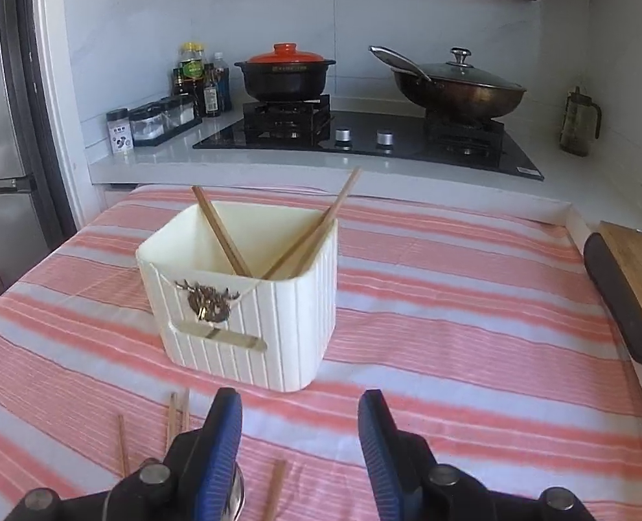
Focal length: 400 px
How far would I have to move to get from pixel <186, 154> to pixel <273, 250> in a straight line?
(A) 520 mm (B) 769 mm
Answer: A
Which one's nearer, pixel <521, 249> or pixel <273, 250>?
(A) pixel <521, 249> (B) pixel <273, 250>
Answer: B
From where the camera is, is pixel <103, 394> the more distant one compared to pixel <144, 5>?
(A) No (B) Yes
Answer: A
I need to know: is pixel <186, 154> nearer the camera than pixel <589, 343> is?
(A) No (B) Yes
Answer: A
Estimate the true distance between pixel <521, 249> and pixel <103, 394>.
(A) 385 mm (B) 595 mm
Answer: B
